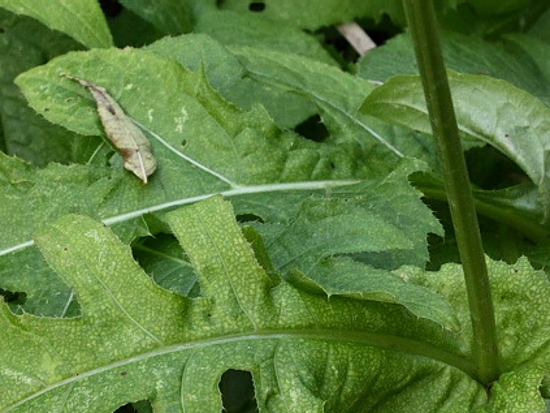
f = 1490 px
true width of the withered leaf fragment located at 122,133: 0.9 cm
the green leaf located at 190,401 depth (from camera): 37.6 cm
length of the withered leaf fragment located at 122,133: 3.6 cm
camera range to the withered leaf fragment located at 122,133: 44.6 cm
